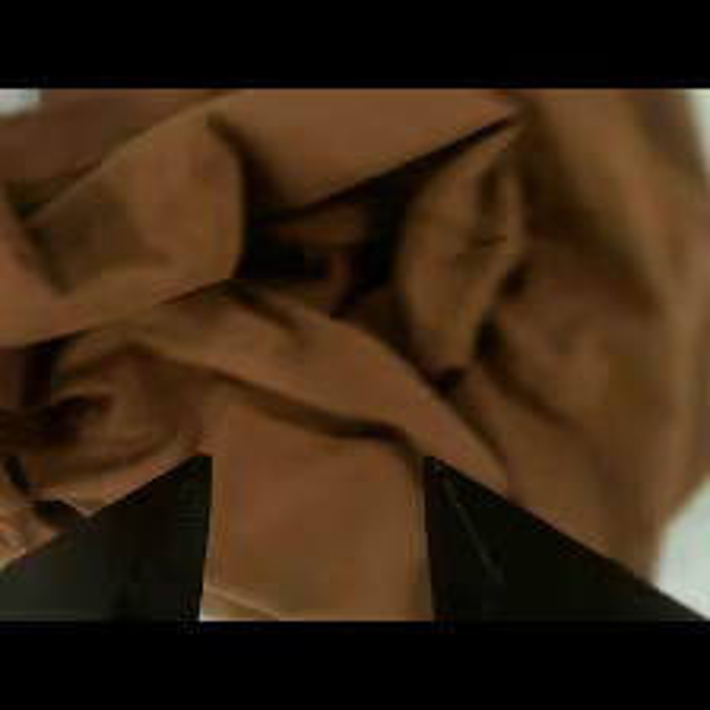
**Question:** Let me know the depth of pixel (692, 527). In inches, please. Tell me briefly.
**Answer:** The depth is 12.1 inches.

